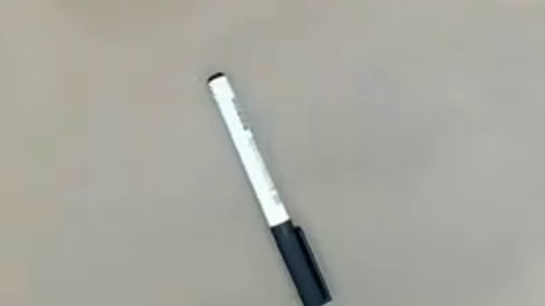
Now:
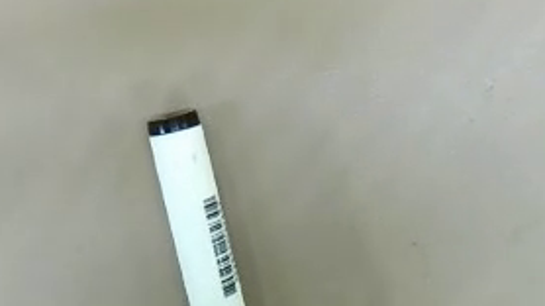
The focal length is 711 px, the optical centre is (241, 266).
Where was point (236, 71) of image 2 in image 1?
[232, 57]
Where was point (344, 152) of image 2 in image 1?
[274, 75]
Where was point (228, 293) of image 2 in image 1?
[245, 131]
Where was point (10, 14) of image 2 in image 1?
[152, 54]
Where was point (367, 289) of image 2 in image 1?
[296, 122]
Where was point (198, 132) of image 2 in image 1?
[224, 78]
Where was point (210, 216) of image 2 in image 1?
[233, 105]
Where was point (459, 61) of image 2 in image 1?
[306, 35]
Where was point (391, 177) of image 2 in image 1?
[293, 80]
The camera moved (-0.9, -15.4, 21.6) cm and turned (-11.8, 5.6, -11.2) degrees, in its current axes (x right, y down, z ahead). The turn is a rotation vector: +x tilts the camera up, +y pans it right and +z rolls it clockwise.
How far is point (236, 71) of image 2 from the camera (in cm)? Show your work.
Match in image 1: (232, 57)
Lens distortion: too large to triangulate
Depth ≈ 12.7 cm
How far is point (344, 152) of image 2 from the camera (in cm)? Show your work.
Match in image 1: (274, 75)
Lens distortion: small
Without the rotation = (274, 75) rotated by (11.8, -5.6, 11.2) degrees = (259, -88)
Disparity in y = -88 − 152 = -240 px
Pixels from centre = -88 − 266 = -354 px
Depth = (focal length × move down − pixels from centre × move ahead) / disparity = (711 × (-15.4) − (-354) × 21.6) / (-240) = (-10949.4 − (-7646.4)) / (-240) = -3303 / (-240) = 13.8 cm
